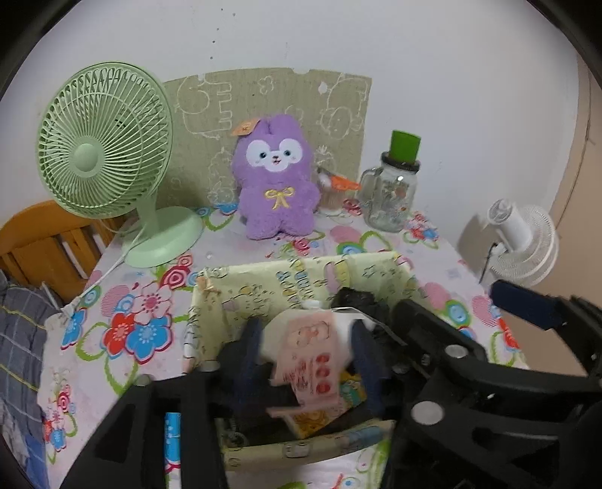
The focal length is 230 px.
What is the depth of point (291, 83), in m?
0.332
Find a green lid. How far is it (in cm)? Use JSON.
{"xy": [405, 147], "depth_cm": 32.2}
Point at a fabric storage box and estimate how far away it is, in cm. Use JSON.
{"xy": [210, 297], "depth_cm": 19.2}
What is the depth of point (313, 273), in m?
0.214
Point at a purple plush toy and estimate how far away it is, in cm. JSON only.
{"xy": [277, 176], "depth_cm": 34.3}
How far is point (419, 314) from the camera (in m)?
0.084
